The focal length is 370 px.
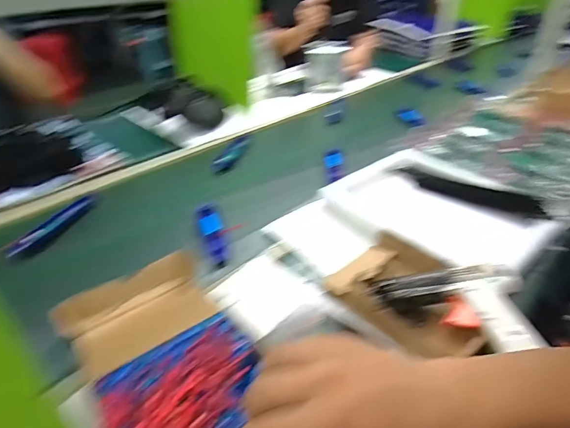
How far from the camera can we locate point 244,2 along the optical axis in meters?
1.001

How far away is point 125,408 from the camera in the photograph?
1.200ft

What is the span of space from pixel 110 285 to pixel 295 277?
27.0 cm

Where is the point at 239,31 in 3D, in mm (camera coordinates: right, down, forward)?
(-123, -506, 1043)

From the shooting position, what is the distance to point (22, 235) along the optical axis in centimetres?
64.8

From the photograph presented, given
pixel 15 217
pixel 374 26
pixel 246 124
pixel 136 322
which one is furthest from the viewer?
pixel 374 26

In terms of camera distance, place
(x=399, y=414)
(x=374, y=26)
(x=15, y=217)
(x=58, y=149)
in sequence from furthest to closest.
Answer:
(x=374, y=26), (x=58, y=149), (x=15, y=217), (x=399, y=414)

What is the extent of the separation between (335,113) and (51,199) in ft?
2.487

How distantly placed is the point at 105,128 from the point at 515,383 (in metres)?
1.055

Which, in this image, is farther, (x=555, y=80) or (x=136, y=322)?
(x=555, y=80)

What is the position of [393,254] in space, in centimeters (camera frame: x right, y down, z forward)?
(17.4, 6.4, 58.2)

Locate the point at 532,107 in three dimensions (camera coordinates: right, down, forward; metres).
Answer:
(0.768, -0.329, 1.098)

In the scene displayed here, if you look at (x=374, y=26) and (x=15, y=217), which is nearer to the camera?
(x=15, y=217)

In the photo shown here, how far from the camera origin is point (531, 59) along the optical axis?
1478 millimetres

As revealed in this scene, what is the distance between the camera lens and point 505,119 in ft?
3.401

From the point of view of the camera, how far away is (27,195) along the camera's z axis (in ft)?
2.509

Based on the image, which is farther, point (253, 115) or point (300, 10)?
point (300, 10)

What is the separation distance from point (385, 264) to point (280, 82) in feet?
2.958

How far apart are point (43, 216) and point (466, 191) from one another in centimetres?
78.7

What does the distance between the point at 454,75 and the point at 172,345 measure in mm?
1591

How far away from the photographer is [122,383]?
38.6 centimetres

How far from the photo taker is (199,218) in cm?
71.3

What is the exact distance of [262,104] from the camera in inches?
44.55
